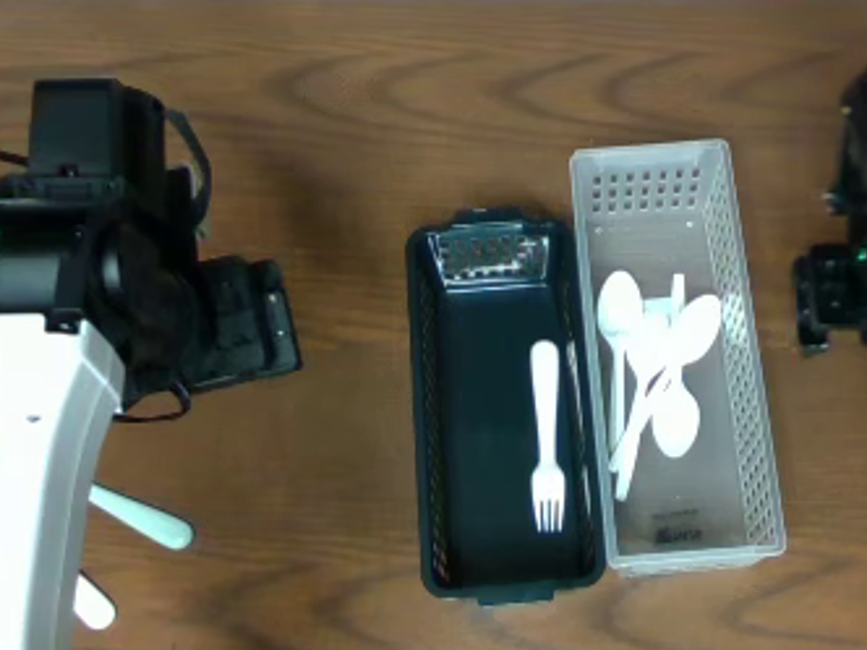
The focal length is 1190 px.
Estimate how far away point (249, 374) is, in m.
0.656
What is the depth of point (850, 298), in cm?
80.4
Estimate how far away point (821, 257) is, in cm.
81.6
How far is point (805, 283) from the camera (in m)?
0.831
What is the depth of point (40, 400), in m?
0.448
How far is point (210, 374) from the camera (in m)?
0.650
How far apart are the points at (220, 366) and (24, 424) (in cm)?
20.9
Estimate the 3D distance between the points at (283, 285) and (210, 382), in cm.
7.0
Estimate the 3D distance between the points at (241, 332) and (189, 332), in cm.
4.3
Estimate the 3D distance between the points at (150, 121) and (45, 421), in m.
0.188
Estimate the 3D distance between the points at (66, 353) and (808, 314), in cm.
51.8
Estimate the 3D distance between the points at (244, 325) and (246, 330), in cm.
0.3
